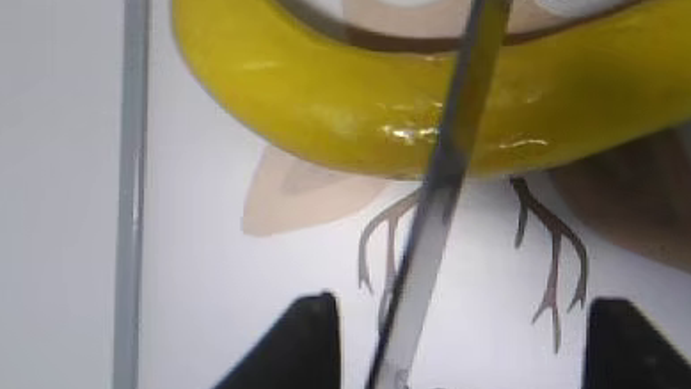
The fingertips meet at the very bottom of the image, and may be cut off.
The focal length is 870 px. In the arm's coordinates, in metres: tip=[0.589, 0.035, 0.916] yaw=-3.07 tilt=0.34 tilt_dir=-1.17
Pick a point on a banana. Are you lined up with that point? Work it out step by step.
Banana: at (622, 75)
Going straight down, the gripper lands at: (509, 225)
Gap right in the image ≈ 0.029 m
Gap up in the image ≈ 0.043 m
Image right, in the arm's axes = (cos(yaw), sin(yaw)) = (cos(-3.07), sin(-3.07)) = (-0.997, -0.072)
Image up, in the arm's axes = (-sin(yaw), cos(yaw)) = (0.072, -0.997)
Move = gap right · image right + gap up · image up = 0.029 · (-0.997, -0.072) + 0.043 · (0.072, -0.997) = (-0.026, -0.045) m
Goal = tip + move = (0.589, 0.035) + (-0.026, -0.045) = (0.563, -0.010) m
Length of the move = √((-0.026)² + (-0.045)²) = 0.052 m
Lined up (within 0.02 m)? 0.052 ≥ 0.02, so no
